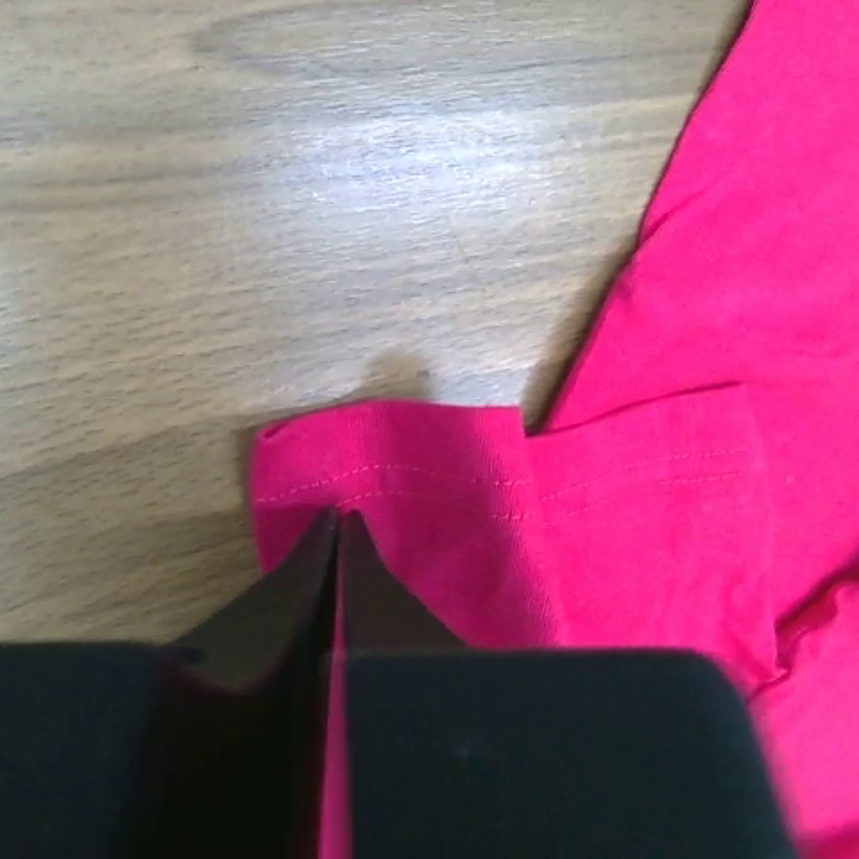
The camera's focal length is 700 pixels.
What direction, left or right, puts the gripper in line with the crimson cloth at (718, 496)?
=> right
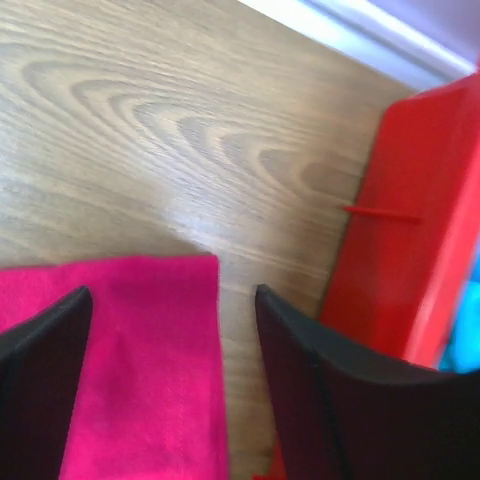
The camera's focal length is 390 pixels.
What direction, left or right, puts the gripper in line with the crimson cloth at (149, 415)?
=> left
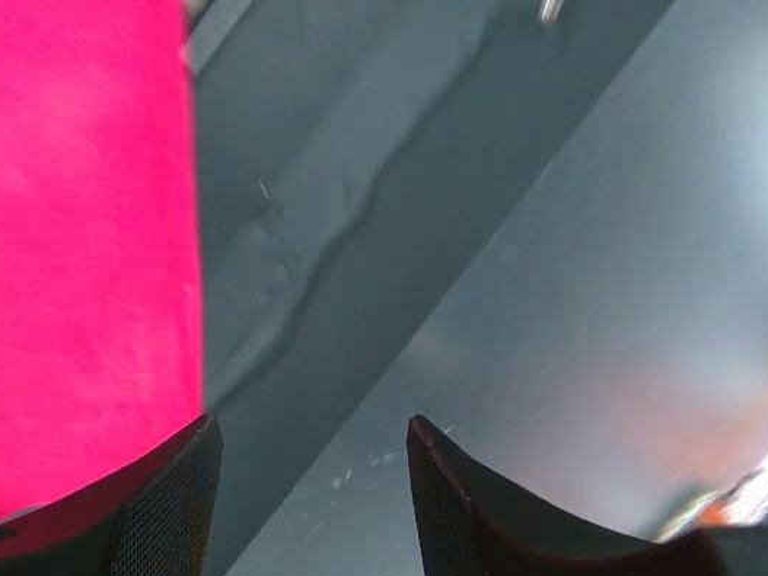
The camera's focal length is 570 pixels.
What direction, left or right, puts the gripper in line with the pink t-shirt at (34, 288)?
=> left
